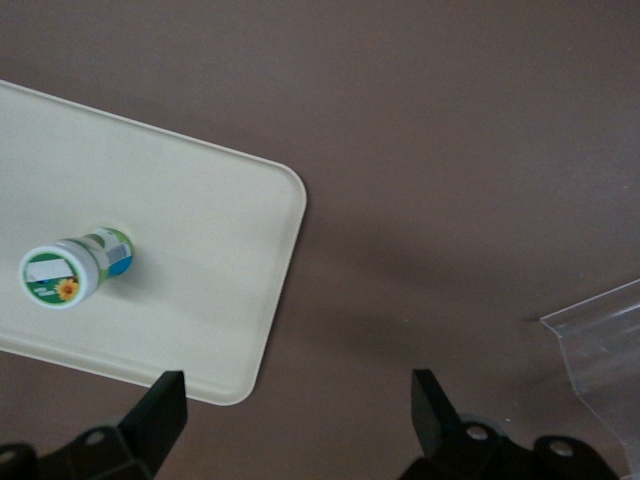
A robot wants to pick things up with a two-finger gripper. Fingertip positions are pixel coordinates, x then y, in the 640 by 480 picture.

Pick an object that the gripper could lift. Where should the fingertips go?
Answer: [[52, 228], [100, 303]]

